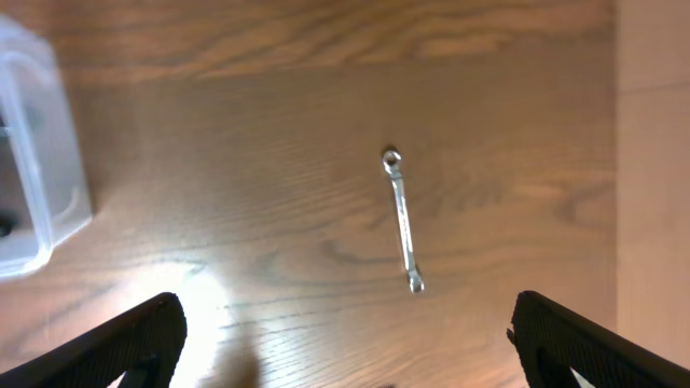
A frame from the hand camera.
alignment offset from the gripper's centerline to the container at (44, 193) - Left 20.3 cm, then down 2.7 cm
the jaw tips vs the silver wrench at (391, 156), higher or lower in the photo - Lower
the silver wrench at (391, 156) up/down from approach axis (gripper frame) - Down 5.2 cm
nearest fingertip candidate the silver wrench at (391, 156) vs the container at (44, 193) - The container
